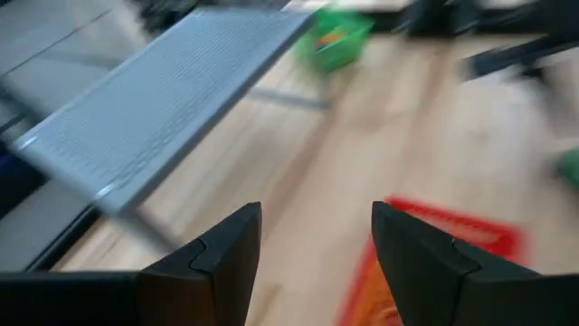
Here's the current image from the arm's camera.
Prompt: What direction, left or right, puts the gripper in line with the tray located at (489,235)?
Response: right

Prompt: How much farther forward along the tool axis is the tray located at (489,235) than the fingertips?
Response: about 118mm

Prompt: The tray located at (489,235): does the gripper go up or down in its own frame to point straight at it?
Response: down

